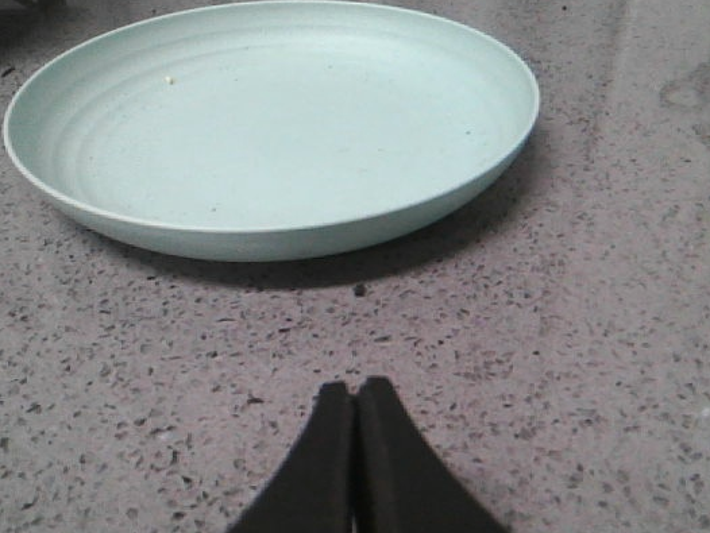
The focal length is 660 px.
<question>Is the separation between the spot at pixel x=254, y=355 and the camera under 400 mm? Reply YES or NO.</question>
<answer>YES</answer>
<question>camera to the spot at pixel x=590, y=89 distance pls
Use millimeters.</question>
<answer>314 mm</answer>
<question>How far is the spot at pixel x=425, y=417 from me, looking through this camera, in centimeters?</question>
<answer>16.6 cm</answer>
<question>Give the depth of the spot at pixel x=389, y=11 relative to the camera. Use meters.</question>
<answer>0.325 m</answer>
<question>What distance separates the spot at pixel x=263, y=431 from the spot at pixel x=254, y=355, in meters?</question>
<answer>0.026 m</answer>
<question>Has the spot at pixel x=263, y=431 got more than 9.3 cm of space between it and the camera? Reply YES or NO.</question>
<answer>YES</answer>
